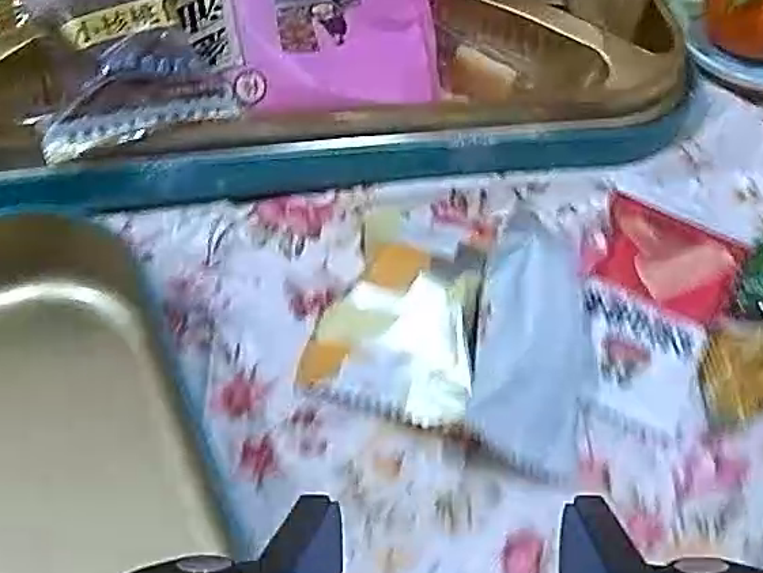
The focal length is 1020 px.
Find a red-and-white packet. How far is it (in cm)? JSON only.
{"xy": [656, 296], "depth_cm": 30.9}
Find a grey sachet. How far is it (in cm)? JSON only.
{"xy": [533, 364], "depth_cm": 27.8}
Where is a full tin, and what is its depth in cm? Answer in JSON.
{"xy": [309, 139], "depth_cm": 32.2}
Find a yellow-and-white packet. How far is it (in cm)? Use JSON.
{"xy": [384, 336], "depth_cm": 29.2}
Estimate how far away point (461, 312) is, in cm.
29.1
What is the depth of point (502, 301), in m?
0.29
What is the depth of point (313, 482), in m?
0.27
